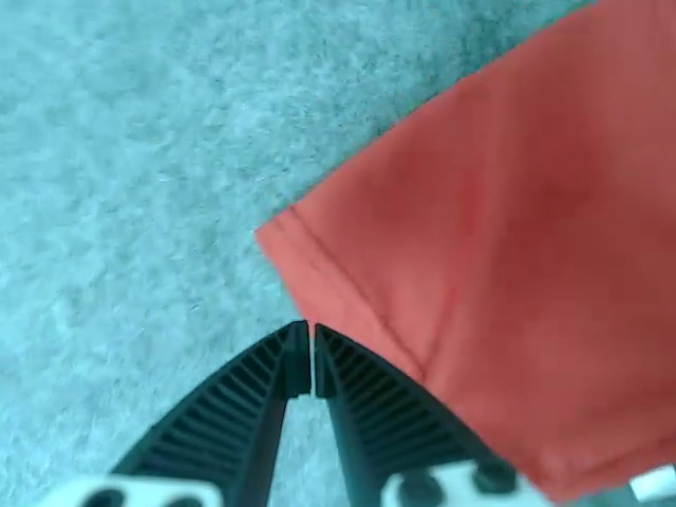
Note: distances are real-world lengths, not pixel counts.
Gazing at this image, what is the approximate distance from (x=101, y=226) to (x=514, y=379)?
0.18 m

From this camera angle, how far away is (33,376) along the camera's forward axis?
0.22 m

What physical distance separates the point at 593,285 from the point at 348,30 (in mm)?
132

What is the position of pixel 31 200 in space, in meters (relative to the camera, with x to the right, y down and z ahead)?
(-0.141, -0.025, 0.221)

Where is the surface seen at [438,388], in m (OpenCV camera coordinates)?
(0.036, 0.047, 0.168)

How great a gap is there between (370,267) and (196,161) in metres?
0.09

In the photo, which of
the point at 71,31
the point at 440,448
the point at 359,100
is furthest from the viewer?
the point at 71,31

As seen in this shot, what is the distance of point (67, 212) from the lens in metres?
0.22

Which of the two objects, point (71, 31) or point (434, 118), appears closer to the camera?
point (434, 118)

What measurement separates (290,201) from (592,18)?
4.95 inches

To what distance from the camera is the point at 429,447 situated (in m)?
0.09

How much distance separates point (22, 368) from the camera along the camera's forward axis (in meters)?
0.23

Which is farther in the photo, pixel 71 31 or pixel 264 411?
pixel 71 31

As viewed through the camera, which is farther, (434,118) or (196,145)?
(196,145)

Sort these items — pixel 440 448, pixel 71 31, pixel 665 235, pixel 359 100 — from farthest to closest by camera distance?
pixel 71 31 → pixel 359 100 → pixel 665 235 → pixel 440 448

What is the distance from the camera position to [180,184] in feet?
0.67

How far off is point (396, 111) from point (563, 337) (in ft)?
0.33

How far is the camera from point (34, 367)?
0.22 meters

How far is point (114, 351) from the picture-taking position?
213mm

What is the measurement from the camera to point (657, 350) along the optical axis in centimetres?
16.0

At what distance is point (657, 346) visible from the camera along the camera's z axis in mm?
160

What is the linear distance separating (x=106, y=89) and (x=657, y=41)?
21.6 centimetres

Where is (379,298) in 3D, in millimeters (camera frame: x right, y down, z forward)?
(16, 16, 174)
